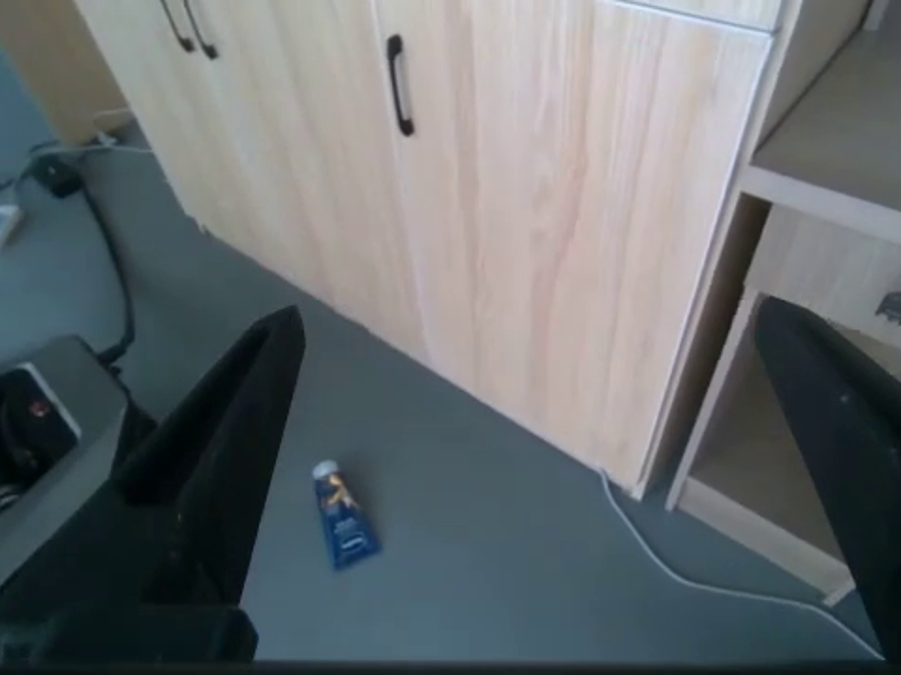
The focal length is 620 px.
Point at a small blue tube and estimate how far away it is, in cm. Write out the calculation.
Pixel: (346, 520)
Opposite edges: (318, 464), (358, 559)
Size in pixels = sqrt((358 - 318)^2 + (559 - 464)^2) = 103 px
Actual size: about 18.0 cm
Distance from the camera = focal length * actual size / size in pixels = 620 * 18.0 / 103 = 108.3 cm
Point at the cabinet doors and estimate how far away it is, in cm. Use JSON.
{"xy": [488, 207], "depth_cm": 79.2}
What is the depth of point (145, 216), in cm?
155.2
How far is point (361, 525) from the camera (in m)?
1.055
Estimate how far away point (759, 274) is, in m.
0.635
